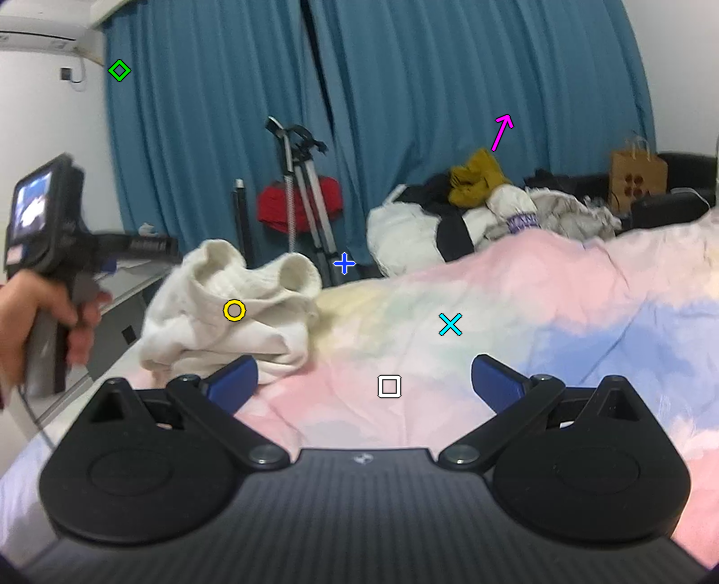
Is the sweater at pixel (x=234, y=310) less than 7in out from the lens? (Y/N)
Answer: N
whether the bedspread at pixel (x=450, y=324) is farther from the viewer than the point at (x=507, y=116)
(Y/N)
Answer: N
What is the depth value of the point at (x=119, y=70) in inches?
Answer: 55.2in
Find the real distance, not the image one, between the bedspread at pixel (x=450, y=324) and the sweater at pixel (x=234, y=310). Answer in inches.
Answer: 10.4in
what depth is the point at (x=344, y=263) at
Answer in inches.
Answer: 57.8in
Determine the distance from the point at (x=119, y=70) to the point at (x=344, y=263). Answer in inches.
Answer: 79.7in
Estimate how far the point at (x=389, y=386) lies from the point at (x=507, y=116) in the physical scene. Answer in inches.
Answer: 50.4in
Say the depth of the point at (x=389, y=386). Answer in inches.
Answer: 13.6in
